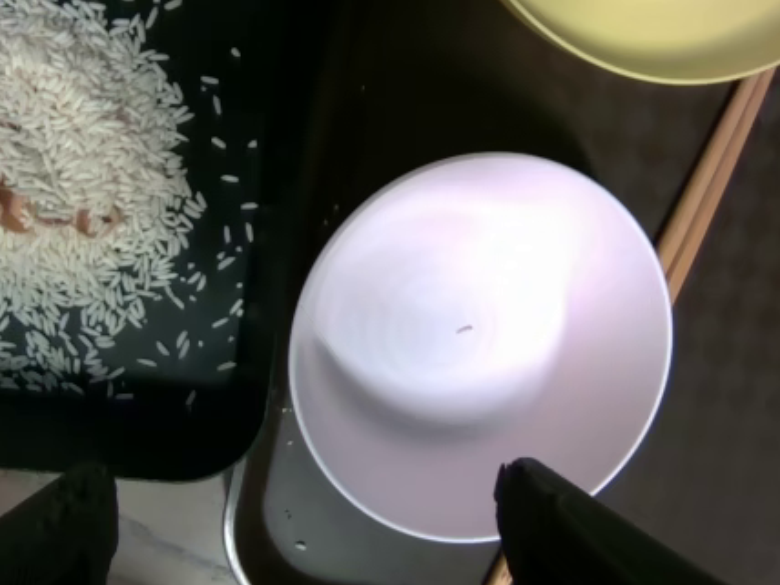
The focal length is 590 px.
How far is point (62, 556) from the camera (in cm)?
8.1
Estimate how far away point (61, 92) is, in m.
0.188
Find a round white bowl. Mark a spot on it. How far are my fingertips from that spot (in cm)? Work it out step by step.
Where the fingertips would meet: at (297, 491), depth ≈ 9.5 cm
Round white bowl: at (483, 325), depth ≈ 22.1 cm
Ahead = object depth - fingertip depth = 22.1 - 9.5 = 12.6 cm
Right of the fingertips ≈ 6.8 cm
Down from the fingertips ≈ -1.8 cm
Distance = √(ahead² + right² + down²) = √(12.6² + 6.8² + (-1.8)²) = 14.4 cm
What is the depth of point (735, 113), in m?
0.222
